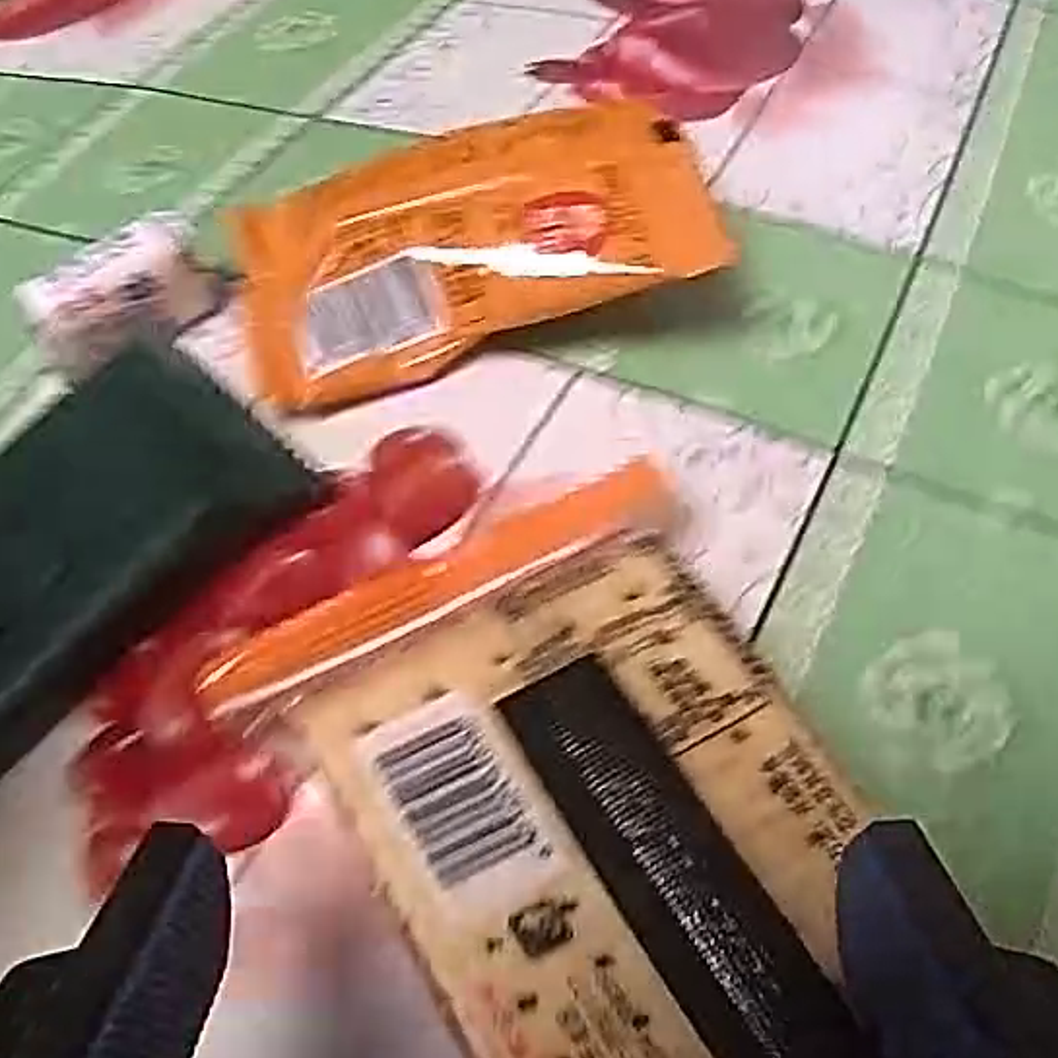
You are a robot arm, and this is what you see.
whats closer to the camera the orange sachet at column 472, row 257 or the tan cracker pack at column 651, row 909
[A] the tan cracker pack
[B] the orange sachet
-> A
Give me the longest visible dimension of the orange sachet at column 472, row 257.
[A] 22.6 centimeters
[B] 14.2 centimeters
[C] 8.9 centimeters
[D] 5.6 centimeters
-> C
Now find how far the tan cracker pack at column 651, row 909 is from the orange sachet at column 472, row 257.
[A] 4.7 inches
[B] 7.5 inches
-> A
